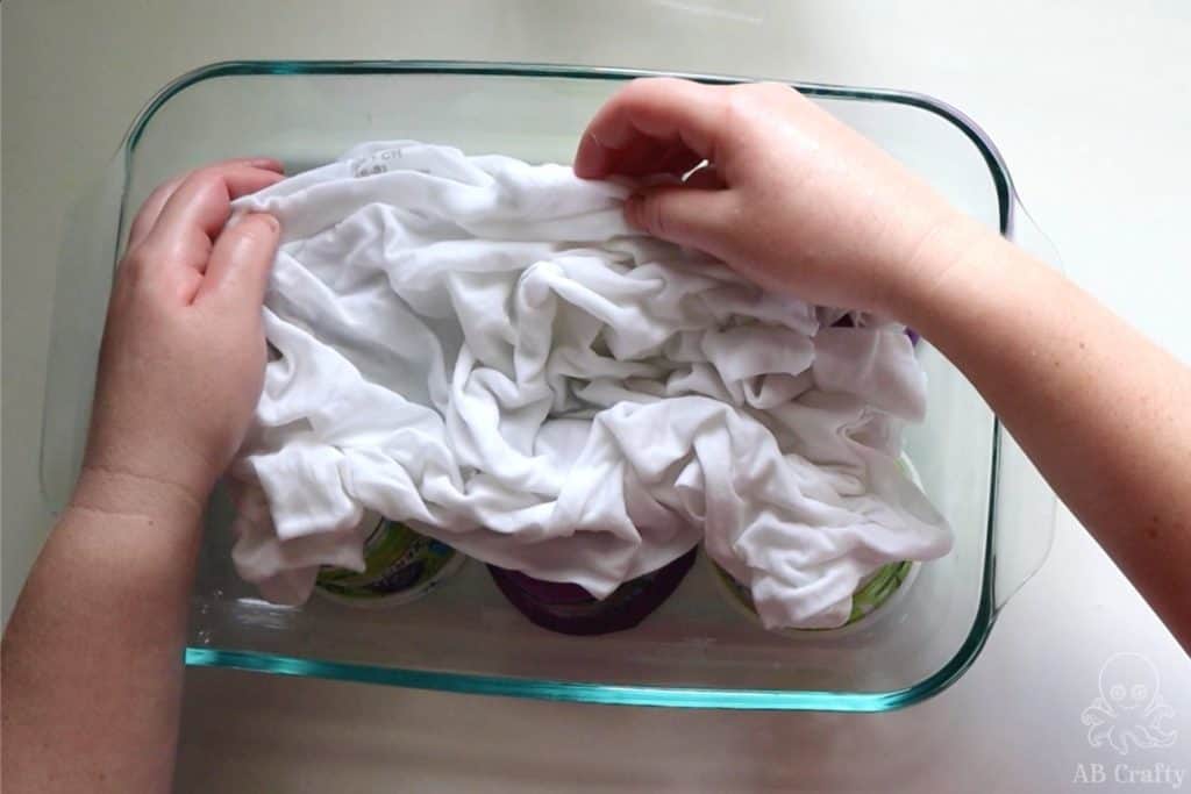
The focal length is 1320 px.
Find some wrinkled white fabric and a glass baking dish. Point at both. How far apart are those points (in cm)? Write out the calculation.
Wrinkled white fabric: at (561, 392), depth ≈ 47.1 cm
Glass baking dish: at (470, 603), depth ≈ 51.5 cm
Offset in the image plane ≈ 9.0 cm
Depth offset = 51.5 - 47.1 = 4.4 cm
Total distance = √(offset in the image plane² + depth offset²) = √(9.0² + 4.4²) = 10.0 cm
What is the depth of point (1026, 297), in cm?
41.2
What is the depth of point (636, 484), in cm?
44.8
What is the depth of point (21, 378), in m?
0.560
